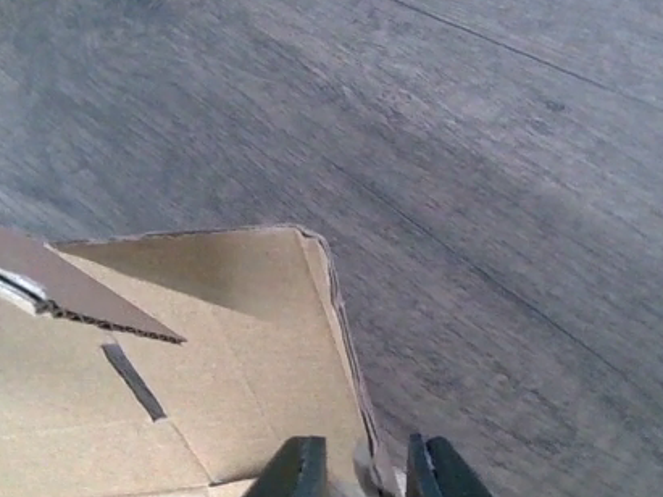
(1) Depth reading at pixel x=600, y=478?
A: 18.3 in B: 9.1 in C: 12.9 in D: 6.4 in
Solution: D
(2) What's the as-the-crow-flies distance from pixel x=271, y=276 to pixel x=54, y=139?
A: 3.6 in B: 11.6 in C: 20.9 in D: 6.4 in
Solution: D
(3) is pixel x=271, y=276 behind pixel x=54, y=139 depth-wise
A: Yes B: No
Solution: B
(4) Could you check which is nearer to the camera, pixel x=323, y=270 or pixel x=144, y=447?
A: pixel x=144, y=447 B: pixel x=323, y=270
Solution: B
